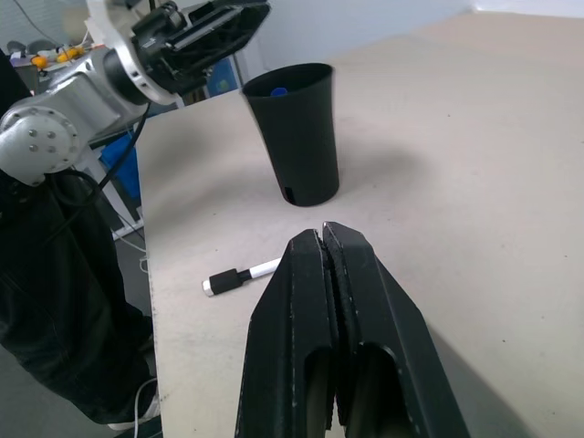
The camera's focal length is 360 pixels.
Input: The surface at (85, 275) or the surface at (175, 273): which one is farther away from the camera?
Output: surface at (85, 275)
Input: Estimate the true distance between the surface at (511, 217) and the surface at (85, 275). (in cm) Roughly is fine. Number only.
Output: 77
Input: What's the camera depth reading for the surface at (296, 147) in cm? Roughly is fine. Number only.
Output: 31
